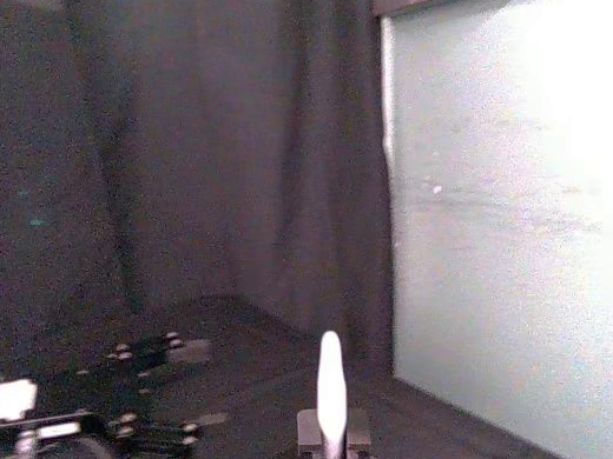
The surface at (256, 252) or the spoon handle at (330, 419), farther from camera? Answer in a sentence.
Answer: I think the surface at (256, 252).
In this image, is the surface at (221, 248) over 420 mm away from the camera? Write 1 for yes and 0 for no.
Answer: 1
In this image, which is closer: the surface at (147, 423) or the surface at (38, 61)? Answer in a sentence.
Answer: Pretty sure it's the surface at (147, 423).
